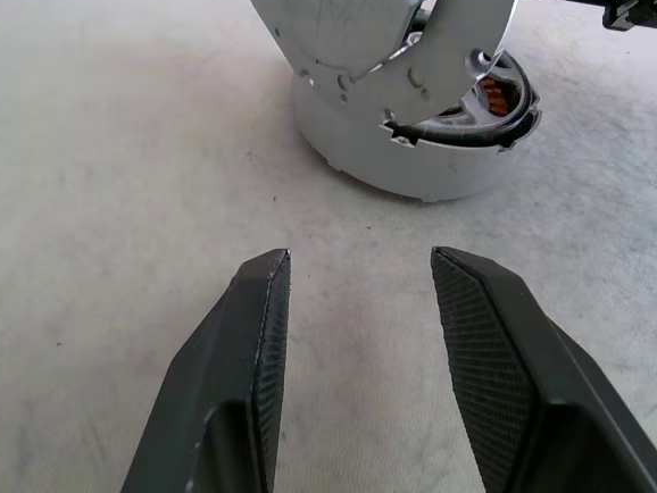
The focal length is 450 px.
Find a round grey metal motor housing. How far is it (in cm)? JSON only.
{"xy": [439, 158], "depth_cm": 12.8}
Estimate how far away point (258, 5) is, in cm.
11.6
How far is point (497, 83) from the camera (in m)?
0.149
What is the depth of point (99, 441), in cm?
9.4
